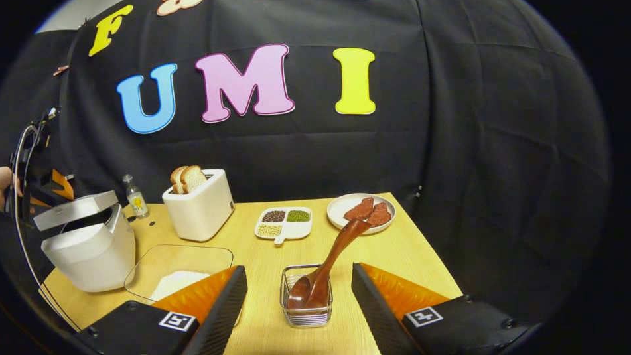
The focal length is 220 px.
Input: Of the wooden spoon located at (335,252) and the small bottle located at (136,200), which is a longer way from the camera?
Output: small bottle
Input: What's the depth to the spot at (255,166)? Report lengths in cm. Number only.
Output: 77.7
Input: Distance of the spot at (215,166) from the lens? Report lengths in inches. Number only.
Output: 29.6
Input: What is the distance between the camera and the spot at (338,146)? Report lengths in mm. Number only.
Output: 796
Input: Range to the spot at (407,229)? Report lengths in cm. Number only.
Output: 52.0
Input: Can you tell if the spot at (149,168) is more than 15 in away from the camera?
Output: Yep
